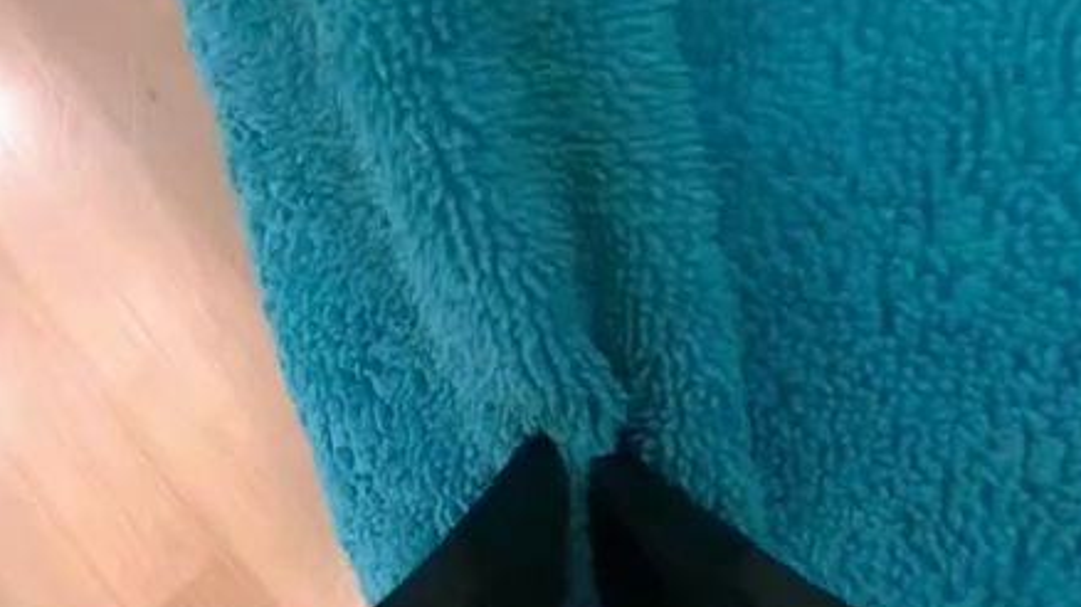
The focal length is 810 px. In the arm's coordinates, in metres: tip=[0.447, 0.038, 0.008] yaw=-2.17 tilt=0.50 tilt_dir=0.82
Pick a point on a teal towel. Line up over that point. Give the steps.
Teal towel: pixel (788, 181)
Going straight down, the gripper lands at: (626, 444)
Gap right in the image ≈ 0.020 m
Gap up in the image ≈ 0.040 m
Image right, in the arm's axes = (cos(yaw), sin(yaw)) = (cos(-2.17), sin(-2.17)) = (-0.564, -0.826)
Image up, in the arm's axes = (-sin(yaw), cos(yaw)) = (0.826, -0.564)
Move = gap right · image right + gap up · image up = 0.020 · (-0.564, -0.826) + 0.040 · (0.826, -0.564) = (0.022, -0.039) m
New position = tip + move = (0.447, 0.038) + (0.022, -0.039) = (0.469, -0.001) m
Distance to move = √(0.022² + (-0.039)²) = 0.045 m
Lined up already (within 0.02 m)? 0.045 ≥ 0.02, so no
